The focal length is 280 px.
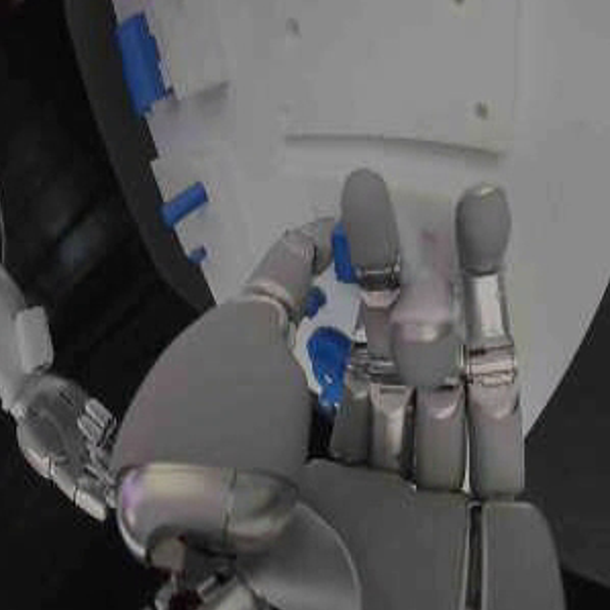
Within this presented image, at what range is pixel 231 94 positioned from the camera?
15.2cm

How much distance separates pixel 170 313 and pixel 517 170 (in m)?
1.34

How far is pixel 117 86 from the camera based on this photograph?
28.0 cm

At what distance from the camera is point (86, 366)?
1111mm

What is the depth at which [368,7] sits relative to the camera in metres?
0.07

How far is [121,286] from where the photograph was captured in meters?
1.16

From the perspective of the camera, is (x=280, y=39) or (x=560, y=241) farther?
(x=280, y=39)

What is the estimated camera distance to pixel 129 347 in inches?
44.91

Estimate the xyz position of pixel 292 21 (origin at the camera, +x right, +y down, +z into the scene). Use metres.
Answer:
(-0.007, -0.098, 0.096)

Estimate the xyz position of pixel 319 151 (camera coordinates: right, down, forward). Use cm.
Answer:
(0.7, -6.2, 13.3)

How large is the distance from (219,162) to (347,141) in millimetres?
108

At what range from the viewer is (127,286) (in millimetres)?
1186

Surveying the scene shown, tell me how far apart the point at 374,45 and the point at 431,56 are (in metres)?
0.02

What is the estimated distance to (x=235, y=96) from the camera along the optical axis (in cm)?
15.0

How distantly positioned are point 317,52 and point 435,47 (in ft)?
0.16

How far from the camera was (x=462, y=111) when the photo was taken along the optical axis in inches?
2.96

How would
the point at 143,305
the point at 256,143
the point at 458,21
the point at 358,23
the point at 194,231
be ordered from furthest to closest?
the point at 143,305 > the point at 194,231 > the point at 256,143 > the point at 358,23 > the point at 458,21

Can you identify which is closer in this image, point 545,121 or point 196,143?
point 545,121

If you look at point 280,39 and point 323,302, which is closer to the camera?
point 280,39

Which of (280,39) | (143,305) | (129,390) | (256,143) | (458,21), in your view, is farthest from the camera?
(143,305)

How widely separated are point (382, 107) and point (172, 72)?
0.15 metres

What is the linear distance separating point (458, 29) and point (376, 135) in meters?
0.05

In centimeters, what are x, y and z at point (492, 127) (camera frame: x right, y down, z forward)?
(6.1, -4.7, 7.1)
